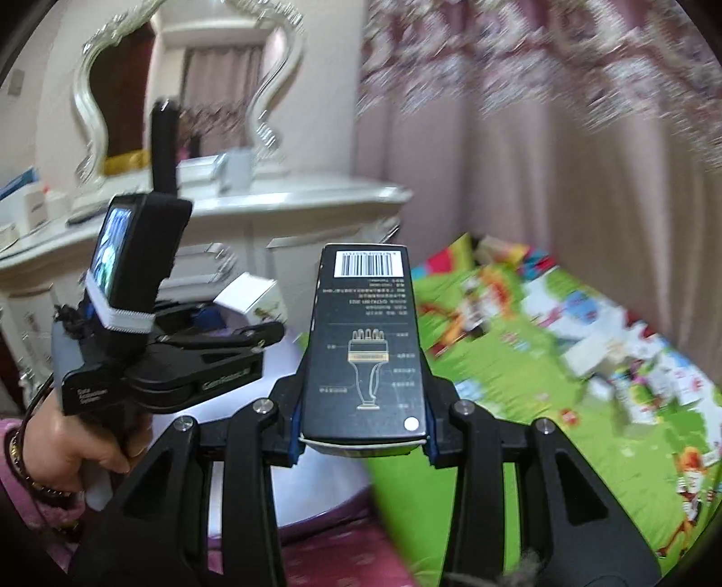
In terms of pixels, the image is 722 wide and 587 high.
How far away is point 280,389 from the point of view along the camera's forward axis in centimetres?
8.7

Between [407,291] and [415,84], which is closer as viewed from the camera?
[407,291]

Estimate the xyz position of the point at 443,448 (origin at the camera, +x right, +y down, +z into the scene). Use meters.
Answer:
(0.022, 0.047, 0.067)

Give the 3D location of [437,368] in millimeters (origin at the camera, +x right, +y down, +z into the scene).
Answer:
(106, 124, 380)

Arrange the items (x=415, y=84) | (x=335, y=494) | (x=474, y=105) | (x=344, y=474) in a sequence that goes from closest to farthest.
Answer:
(x=335, y=494) → (x=344, y=474) → (x=474, y=105) → (x=415, y=84)

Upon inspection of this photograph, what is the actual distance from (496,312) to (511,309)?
5.6cm

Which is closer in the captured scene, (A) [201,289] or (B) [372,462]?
(B) [372,462]

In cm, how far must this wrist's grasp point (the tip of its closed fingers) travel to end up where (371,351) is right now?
4.1

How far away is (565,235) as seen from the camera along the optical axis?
1.809 feet

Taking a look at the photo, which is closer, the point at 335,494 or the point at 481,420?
the point at 481,420

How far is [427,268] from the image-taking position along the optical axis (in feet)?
1.544

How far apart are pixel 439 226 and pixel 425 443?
0.768 metres

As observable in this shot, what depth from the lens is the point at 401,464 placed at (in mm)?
240

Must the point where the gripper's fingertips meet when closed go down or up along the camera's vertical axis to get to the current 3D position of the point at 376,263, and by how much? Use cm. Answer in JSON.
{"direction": "up", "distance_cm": 4.4}

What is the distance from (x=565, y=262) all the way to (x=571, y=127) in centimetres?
33.8

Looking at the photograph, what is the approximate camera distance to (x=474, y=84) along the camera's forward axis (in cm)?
53.5

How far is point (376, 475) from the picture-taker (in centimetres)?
22.8

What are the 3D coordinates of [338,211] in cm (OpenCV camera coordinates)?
(-5.3, -14.5, 54.8)

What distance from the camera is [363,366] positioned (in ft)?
0.285

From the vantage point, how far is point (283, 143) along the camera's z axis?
0.836 meters

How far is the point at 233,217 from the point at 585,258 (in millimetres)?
774

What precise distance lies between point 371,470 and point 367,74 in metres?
1.084

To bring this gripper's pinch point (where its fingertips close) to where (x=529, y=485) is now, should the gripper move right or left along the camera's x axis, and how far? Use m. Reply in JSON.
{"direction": "right", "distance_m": 0.045}

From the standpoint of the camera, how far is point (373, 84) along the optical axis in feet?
2.573

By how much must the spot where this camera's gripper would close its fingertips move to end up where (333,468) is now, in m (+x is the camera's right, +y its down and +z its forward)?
(-0.033, 0.154, 0.107)

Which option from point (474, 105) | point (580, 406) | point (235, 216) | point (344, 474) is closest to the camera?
point (344, 474)

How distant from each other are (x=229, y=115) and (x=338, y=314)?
3713mm
